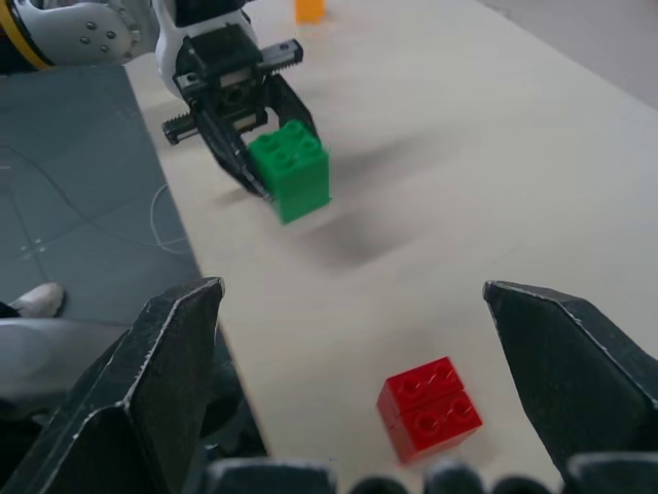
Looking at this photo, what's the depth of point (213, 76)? 0.234 m
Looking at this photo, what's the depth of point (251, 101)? 0.266 m
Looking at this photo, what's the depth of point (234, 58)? 0.238 m
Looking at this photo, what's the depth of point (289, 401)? 0.205 m
